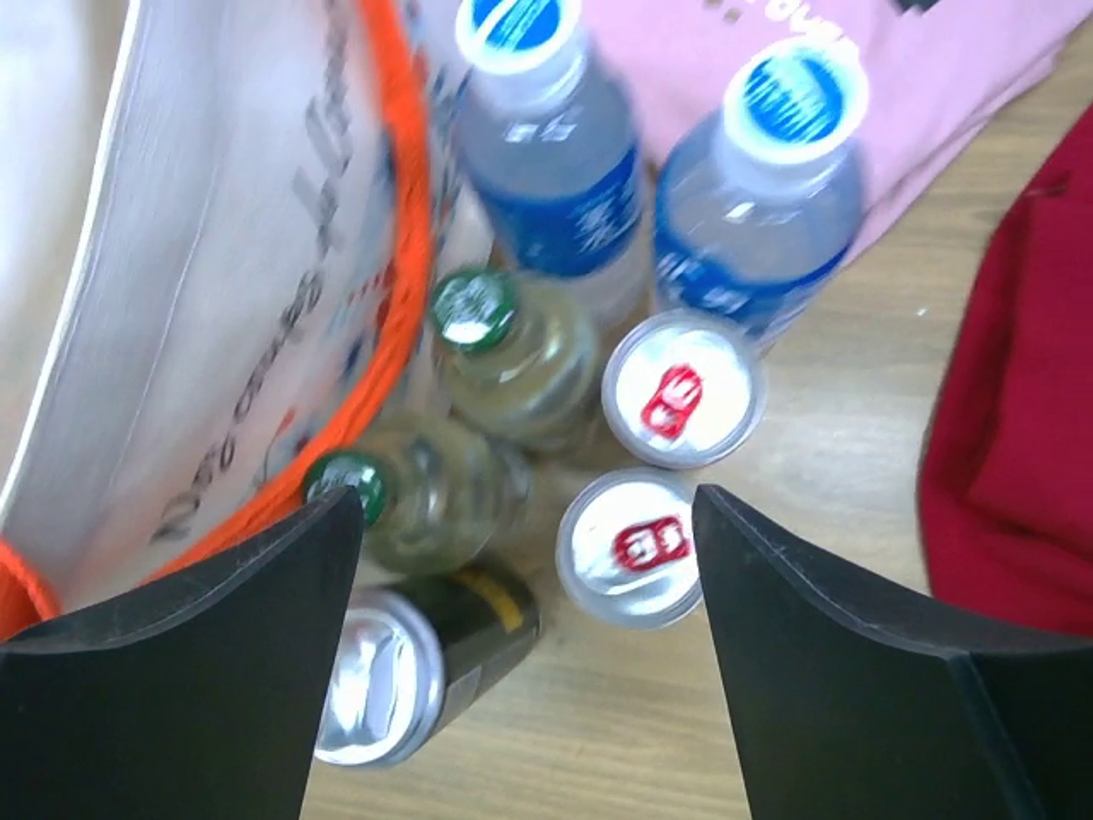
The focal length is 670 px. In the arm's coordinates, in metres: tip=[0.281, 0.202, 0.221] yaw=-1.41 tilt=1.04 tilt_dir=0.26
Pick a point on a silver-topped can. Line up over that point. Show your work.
Silver-topped can: at (627, 568)
Where the gripper would land: (570, 509)
Error right in the picture: about 0.018 m
Error up in the picture: about -0.019 m
Picture right, in the arm's axes = (cos(yaw), sin(yaw)) = (cos(-1.41), sin(-1.41)) = (0.160, -0.987)
Picture up, in the arm's axes = (-sin(yaw), cos(yaw)) = (0.987, 0.160)
Move = error right * picture right + error up * picture up = 0.018 * (0.160, -0.987) + (-0.019) * (0.987, 0.160) = (-0.016, -0.021) m
Goal = tip + move = (0.281, 0.202) + (-0.016, -0.021) = (0.265, 0.181) m
Length of the move = sqrt((-0.016)^2 + (-0.021)^2) = 0.026 m
Already lined up (within 0.02 m)? 0.026 >= 0.02, so no
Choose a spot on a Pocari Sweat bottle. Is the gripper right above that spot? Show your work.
Pocari Sweat bottle: at (757, 222)
Where the gripper would land: (570, 509)
Error right in the picture: about 0.058 m
Error up in the picture: about 0.075 m
Picture right, in the arm's axes = (cos(yaw), sin(yaw)) = (cos(-1.41), sin(-1.41)) = (0.160, -0.987)
Picture up, in the arm's axes = (-sin(yaw), cos(yaw)) = (0.987, 0.160)
Move = error right * picture right + error up * picture up = 0.058 * (0.160, -0.987) + 0.075 * (0.987, 0.160) = (0.083, -0.045) m
Goal = tip + move = (0.281, 0.202) + (0.083, -0.045) = (0.364, 0.157) m
Length of the move = sqrt(0.083^2 + (-0.045)^2) = 0.094 m
Lined up (within 0.02 m)? 0.094 >= 0.02, so no
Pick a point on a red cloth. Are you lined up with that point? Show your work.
Red cloth: at (1008, 465)
Where the gripper would land: (570, 509)
Error right in the picture: about 0.179 m
Error up in the picture: about 0.019 m
Picture right, in the arm's axes = (cos(yaw), sin(yaw)) = (cos(-1.41), sin(-1.41)) = (0.160, -0.987)
Picture up, in the arm's axes = (-sin(yaw), cos(yaw)) = (0.987, 0.160)
Move = error right * picture right + error up * picture up = 0.179 * (0.160, -0.987) + 0.019 * (0.987, 0.160) = (0.047, -0.174) m
Goal = tip + move = (0.281, 0.202) + (0.047, -0.174) = (0.328, 0.028) m
Length of the move = sqrt(0.047^2 + (-0.174)^2) = 0.180 m
Lined up (within 0.02 m)? 0.180 >= 0.02, so no
